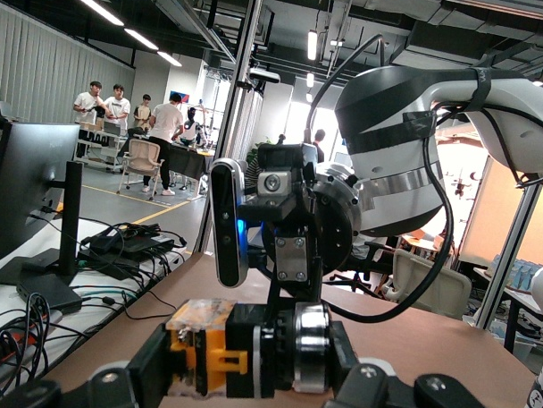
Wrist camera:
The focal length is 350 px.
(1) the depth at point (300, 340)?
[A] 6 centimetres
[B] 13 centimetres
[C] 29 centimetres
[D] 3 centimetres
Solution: B
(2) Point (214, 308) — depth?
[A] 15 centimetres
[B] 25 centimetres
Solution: A
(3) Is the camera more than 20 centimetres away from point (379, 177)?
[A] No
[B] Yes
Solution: B
